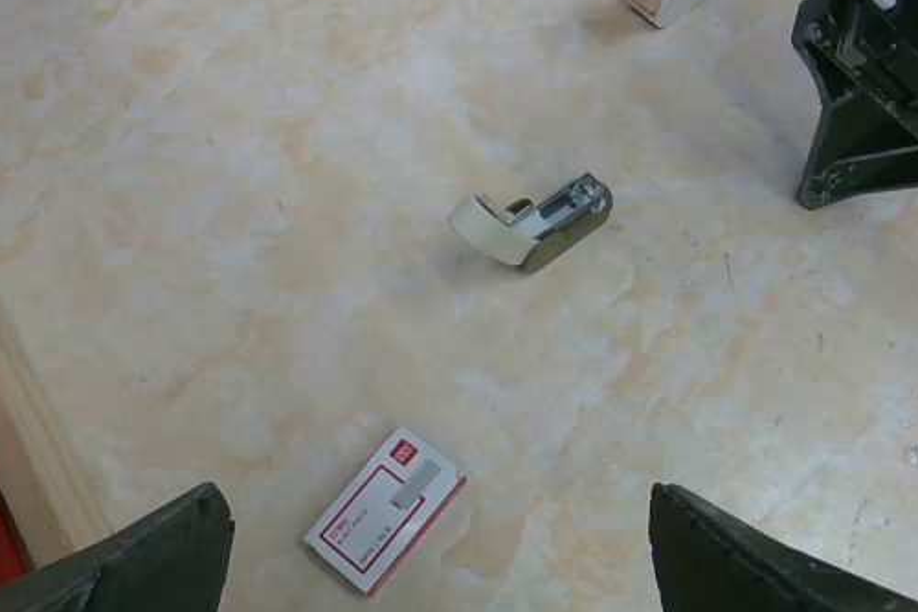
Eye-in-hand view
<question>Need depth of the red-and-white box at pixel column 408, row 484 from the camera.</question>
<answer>Its depth is about 0.319 m.</answer>
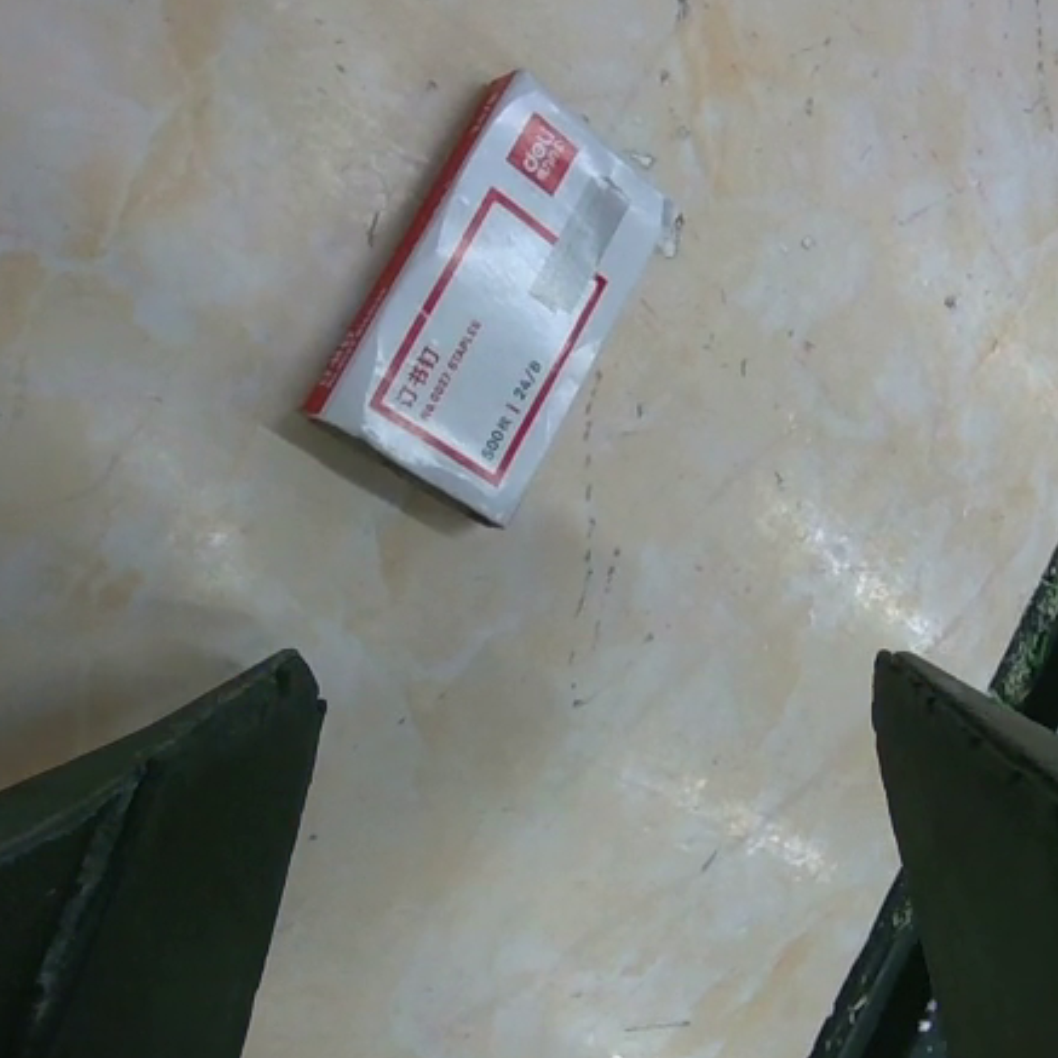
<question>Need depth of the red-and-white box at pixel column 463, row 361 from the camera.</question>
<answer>Its depth is about 0.158 m.</answer>
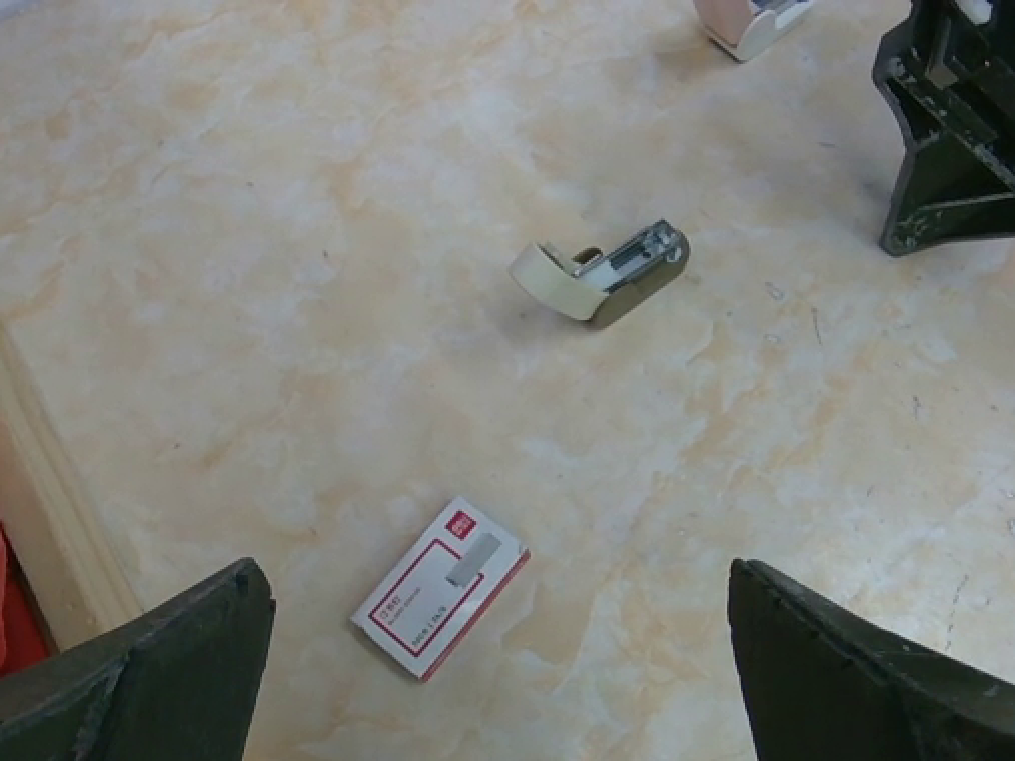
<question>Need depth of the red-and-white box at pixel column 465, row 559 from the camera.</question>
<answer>Its depth is about 0.319 m.</answer>
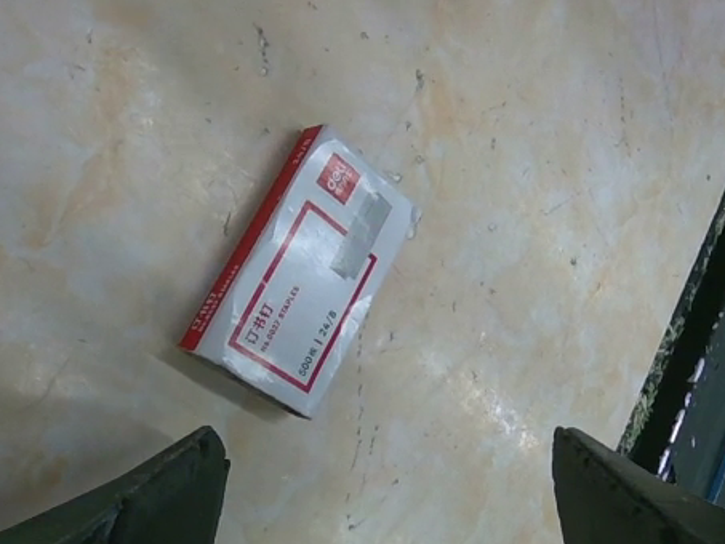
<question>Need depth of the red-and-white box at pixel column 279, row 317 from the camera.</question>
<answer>Its depth is about 0.158 m.</answer>
